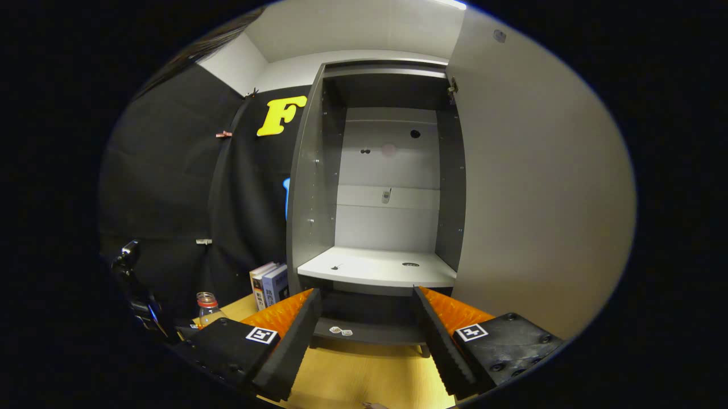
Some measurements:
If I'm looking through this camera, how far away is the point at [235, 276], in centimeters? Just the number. 68.6
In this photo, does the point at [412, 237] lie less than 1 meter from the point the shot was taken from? yes
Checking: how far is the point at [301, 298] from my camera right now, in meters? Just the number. 0.119
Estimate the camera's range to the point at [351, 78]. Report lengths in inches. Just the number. 14.9
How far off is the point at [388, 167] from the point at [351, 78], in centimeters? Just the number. 33.8
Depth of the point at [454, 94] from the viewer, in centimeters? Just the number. 30.8
